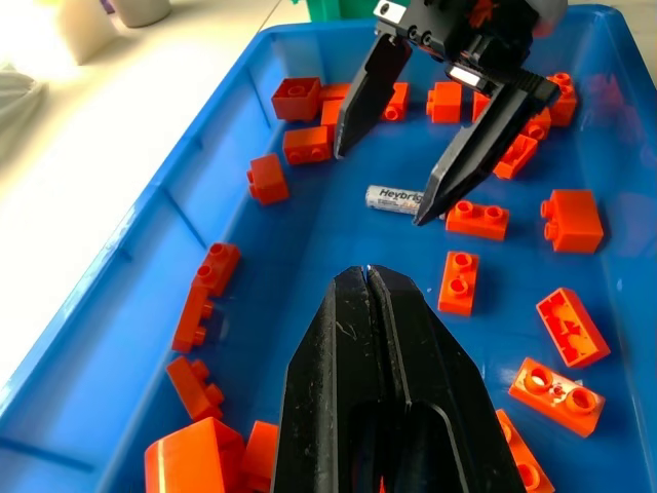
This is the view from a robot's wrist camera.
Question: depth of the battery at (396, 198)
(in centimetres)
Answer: The depth is 22.4 centimetres.

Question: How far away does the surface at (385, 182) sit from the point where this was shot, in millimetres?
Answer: It's 252 millimetres away.

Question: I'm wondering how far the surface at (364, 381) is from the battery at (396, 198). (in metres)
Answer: About 0.173 metres, straight-line.

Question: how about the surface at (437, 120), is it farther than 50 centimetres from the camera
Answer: no

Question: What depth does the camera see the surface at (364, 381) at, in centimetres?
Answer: I'd say 6.1 centimetres.

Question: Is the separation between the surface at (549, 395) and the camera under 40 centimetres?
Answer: yes

